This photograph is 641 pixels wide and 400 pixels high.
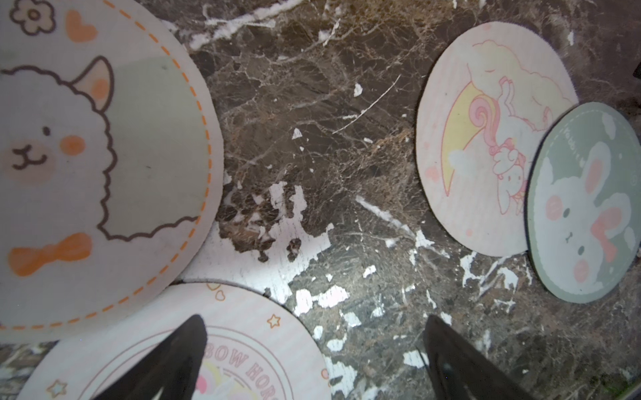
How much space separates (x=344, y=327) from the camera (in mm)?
161

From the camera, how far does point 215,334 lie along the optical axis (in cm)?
13.8

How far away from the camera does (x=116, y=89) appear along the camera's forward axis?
0.120m

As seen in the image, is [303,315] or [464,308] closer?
[303,315]

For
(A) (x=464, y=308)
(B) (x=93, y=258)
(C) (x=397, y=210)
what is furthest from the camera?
(A) (x=464, y=308)

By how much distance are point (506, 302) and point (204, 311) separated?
0.806 feet

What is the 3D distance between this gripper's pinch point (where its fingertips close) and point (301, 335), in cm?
6.7

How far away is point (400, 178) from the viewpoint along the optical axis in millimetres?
166

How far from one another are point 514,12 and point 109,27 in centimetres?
28.8

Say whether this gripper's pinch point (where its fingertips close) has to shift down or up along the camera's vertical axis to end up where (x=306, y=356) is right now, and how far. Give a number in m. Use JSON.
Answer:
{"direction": "down", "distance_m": 0.050}

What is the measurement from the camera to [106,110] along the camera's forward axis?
119mm

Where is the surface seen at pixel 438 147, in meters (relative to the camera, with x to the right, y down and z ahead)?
(0.093, -0.037, 0.172)

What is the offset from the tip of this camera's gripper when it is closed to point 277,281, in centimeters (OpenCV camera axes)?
(-2.5, 0.0, 5.2)

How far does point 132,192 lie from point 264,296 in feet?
0.312

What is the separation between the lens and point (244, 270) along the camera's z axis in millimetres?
142

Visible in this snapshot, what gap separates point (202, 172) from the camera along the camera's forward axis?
132mm

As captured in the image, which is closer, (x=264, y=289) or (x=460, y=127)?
(x=264, y=289)

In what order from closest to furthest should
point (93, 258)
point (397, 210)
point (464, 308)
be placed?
point (93, 258) → point (397, 210) → point (464, 308)

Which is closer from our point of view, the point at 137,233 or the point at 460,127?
the point at 137,233

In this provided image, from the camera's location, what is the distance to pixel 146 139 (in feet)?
0.409

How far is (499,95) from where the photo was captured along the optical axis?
7.24 inches

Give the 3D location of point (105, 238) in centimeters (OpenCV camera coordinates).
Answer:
(-11.3, 2.0, 12.2)

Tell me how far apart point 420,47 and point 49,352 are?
11.32 inches

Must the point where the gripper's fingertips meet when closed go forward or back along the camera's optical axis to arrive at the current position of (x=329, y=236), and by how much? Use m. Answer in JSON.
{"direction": "forward", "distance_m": 0.059}

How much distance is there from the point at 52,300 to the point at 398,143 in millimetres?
221

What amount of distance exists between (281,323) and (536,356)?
0.246 meters

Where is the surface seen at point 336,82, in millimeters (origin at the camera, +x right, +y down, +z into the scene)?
(14, -73, 151)
